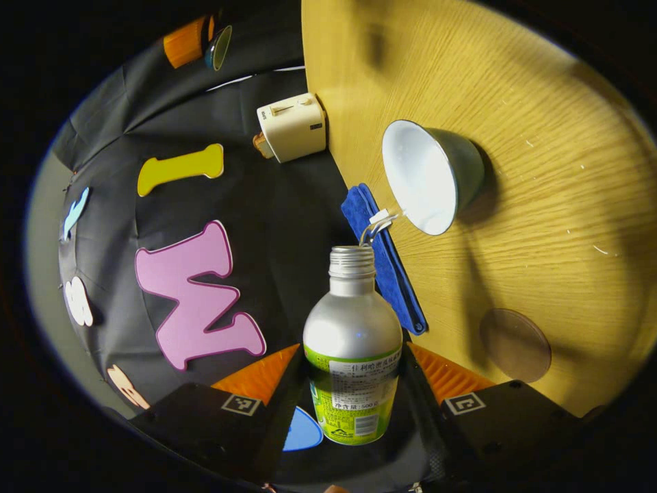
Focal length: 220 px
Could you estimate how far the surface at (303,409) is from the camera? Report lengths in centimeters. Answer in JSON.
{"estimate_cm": 38}
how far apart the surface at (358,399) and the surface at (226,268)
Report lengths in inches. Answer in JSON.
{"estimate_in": 17}
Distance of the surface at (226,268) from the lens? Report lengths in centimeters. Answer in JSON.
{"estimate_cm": 45}
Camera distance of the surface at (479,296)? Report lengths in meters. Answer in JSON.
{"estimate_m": 0.16}
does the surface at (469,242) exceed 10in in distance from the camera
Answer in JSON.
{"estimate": false}
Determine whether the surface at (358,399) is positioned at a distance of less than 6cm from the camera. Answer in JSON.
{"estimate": false}
